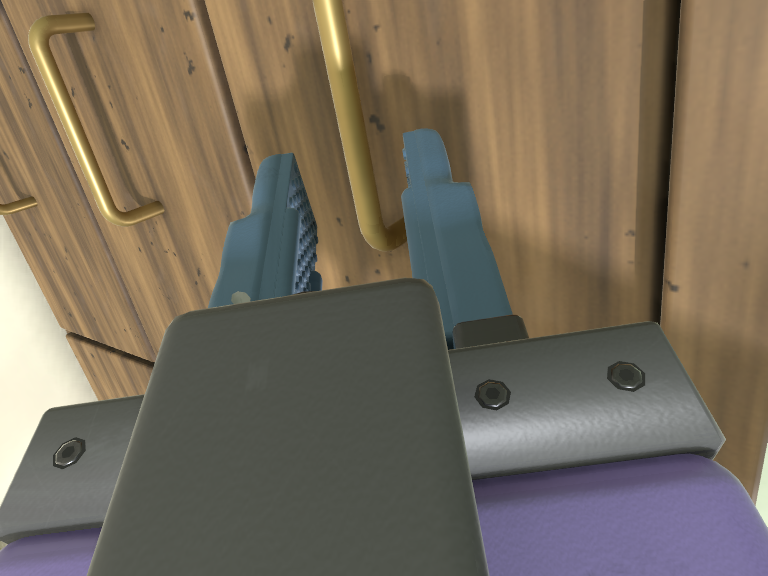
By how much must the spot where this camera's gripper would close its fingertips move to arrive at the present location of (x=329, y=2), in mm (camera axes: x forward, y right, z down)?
(17, -10, -64)

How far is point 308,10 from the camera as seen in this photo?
0.731ft

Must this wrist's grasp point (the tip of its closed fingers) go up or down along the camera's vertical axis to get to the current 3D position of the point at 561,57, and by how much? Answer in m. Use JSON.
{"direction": "up", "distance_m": 0.046}

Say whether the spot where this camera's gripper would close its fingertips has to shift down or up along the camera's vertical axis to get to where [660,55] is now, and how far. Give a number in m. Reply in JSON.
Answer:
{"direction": "up", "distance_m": 0.040}

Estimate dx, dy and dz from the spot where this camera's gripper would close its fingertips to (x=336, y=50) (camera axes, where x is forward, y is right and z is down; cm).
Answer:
(2.3, -0.8, -5.1)

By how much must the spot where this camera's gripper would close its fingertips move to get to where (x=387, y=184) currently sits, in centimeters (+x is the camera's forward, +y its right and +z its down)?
(8.6, 1.0, -1.7)

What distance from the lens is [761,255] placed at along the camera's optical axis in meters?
0.149

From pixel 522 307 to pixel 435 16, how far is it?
0.124 meters

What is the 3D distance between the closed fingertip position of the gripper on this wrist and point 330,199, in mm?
114

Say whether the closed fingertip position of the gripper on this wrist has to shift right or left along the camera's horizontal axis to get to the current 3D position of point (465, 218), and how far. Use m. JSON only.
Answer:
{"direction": "right", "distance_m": 0.026}

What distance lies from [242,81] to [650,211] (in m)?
0.204

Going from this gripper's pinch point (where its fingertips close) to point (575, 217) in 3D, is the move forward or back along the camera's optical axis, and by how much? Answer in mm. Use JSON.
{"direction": "forward", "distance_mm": 41}

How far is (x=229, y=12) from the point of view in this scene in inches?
9.80

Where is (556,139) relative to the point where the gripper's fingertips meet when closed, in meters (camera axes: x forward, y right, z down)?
(0.032, 0.071, -0.022)

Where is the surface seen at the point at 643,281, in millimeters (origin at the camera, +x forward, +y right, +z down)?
(192, 98, -2)

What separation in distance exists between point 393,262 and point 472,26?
11.4cm

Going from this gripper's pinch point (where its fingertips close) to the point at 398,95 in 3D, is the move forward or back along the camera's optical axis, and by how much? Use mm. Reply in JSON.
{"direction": "forward", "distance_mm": 61}

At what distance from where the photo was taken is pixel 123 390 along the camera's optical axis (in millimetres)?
596

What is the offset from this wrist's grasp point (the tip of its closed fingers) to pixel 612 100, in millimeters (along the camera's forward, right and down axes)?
(16, 85, -31)

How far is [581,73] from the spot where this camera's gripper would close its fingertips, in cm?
8.7
